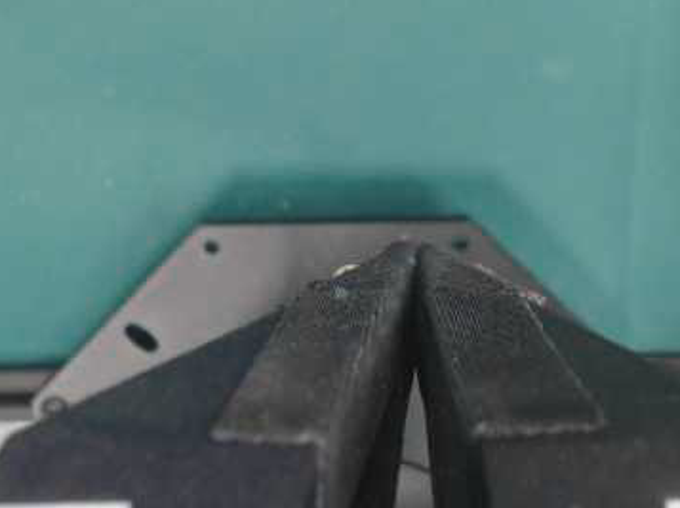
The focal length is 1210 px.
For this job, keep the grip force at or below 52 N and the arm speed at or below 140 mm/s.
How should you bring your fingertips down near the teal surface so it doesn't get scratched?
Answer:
Slowly and gently, without dragging
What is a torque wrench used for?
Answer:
Tightening fasteners to a set torque
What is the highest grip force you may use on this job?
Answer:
52 N
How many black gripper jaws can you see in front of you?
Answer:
There are two black gripper jaws.
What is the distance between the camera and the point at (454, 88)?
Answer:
38.7 cm
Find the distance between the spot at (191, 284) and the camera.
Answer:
39.9 cm
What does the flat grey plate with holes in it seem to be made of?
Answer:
It seems to be made of metal.
